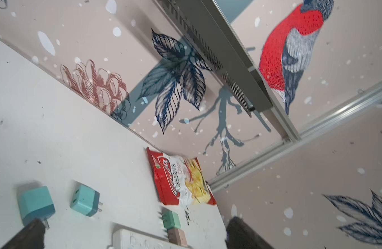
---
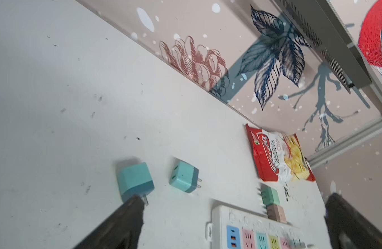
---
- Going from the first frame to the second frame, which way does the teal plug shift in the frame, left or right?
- right
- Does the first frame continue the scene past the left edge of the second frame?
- no
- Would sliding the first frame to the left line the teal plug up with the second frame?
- no
